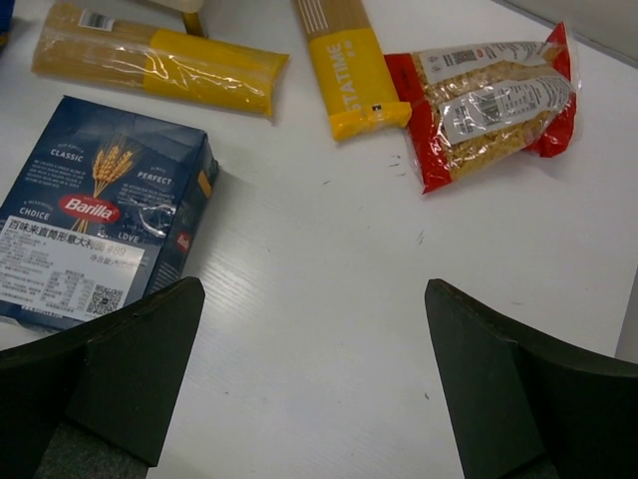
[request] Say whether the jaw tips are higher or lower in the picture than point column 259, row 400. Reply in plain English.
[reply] In the picture, the jaw tips appear higher than point column 259, row 400.
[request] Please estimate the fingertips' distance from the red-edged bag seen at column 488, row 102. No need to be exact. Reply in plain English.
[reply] Around 34 cm, I'd say.
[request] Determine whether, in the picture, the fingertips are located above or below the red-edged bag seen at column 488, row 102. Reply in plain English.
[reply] The fingertips appear below the red-edged bag seen at column 488, row 102 in the picture.
